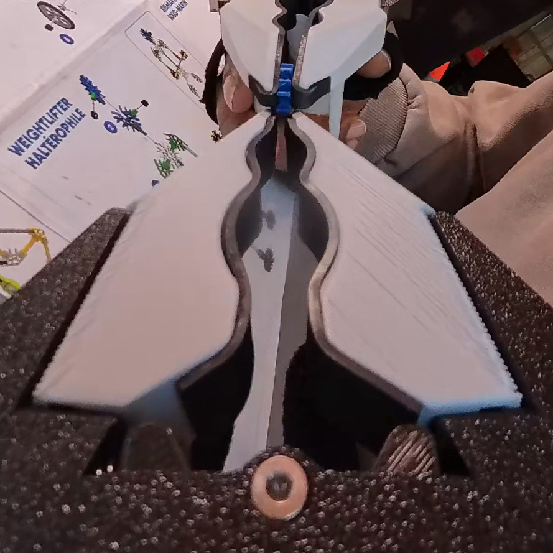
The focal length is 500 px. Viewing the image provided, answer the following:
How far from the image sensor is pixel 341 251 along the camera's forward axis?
0.290 feet

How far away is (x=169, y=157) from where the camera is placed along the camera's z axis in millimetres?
241

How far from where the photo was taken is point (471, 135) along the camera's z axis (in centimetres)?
36.0

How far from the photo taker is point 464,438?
0.066m

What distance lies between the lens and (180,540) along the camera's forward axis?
0.180 feet

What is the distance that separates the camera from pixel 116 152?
0.214 meters

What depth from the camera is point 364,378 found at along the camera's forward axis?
7.2 cm

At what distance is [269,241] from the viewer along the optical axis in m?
0.275

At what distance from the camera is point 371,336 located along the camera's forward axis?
3.00 inches
